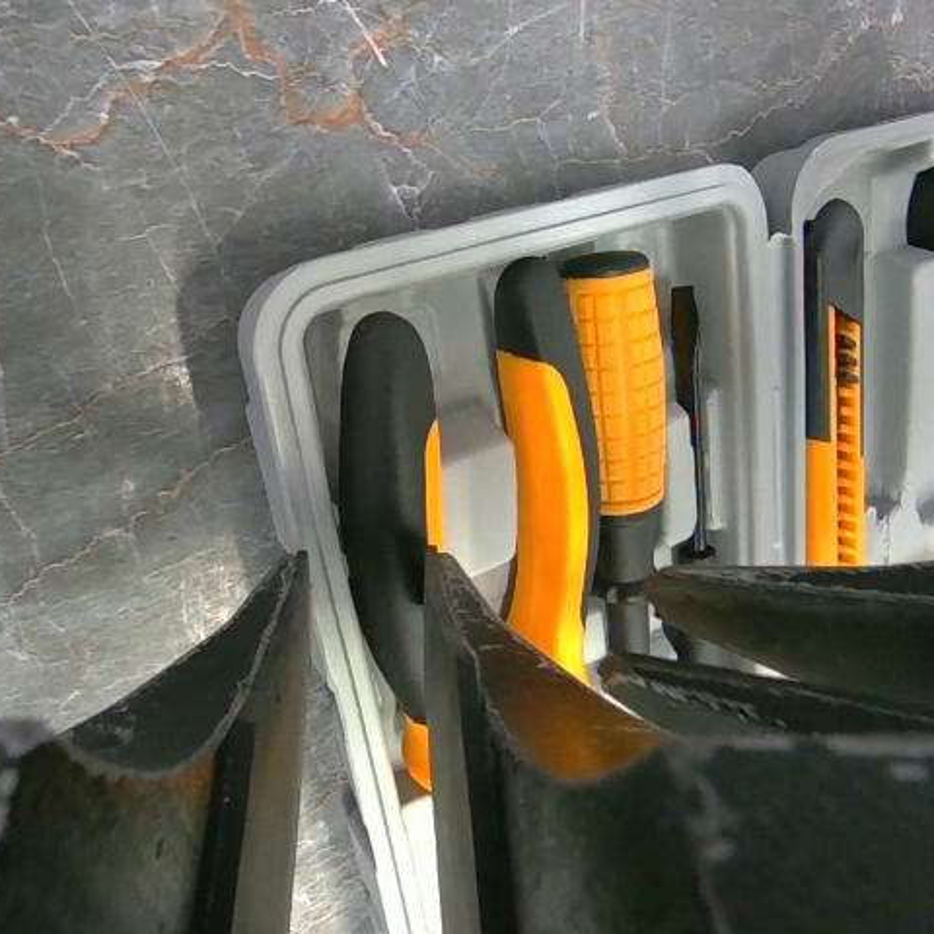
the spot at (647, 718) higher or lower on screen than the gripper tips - Lower
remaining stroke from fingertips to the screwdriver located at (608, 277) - 2.2 inches
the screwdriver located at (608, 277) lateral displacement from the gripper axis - Right: 1.9 inches
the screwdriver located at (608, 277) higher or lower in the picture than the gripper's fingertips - Higher
